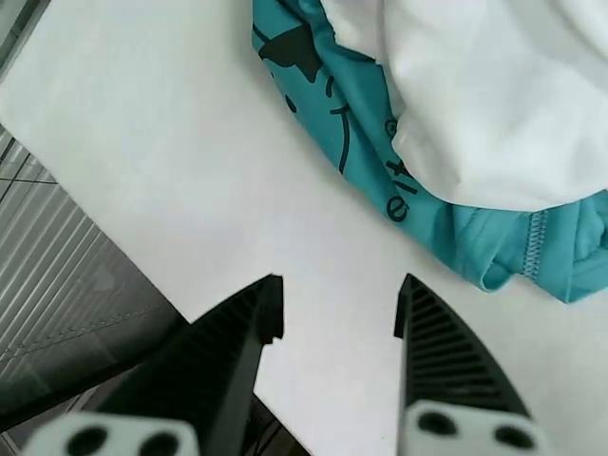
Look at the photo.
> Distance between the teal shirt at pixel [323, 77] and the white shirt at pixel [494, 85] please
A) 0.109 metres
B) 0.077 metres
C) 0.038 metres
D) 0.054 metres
B)
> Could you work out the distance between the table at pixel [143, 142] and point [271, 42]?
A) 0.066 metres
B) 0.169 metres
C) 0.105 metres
C)
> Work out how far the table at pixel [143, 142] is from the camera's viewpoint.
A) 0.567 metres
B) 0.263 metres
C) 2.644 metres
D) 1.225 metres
B)
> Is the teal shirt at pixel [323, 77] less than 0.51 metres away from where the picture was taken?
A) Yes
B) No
A)
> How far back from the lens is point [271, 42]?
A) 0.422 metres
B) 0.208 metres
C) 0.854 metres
B)
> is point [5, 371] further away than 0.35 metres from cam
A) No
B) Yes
B)
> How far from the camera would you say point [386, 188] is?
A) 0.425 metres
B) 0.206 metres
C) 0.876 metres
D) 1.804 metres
B)
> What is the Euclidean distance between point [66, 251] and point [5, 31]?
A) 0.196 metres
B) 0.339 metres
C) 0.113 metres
B)
